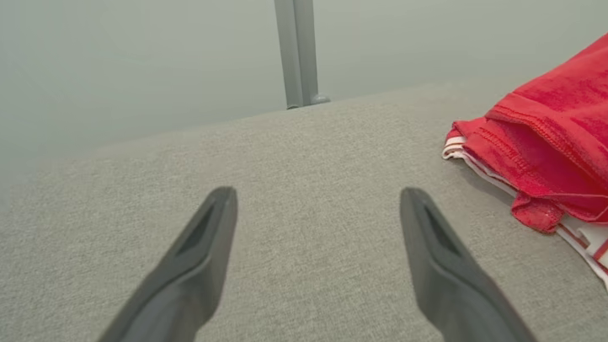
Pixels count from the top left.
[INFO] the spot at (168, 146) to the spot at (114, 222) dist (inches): 4.9
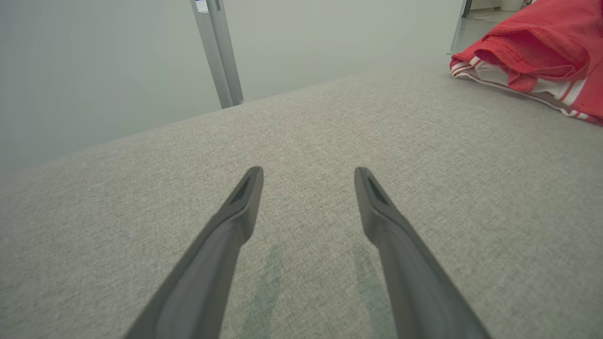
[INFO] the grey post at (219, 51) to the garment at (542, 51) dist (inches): 23.9
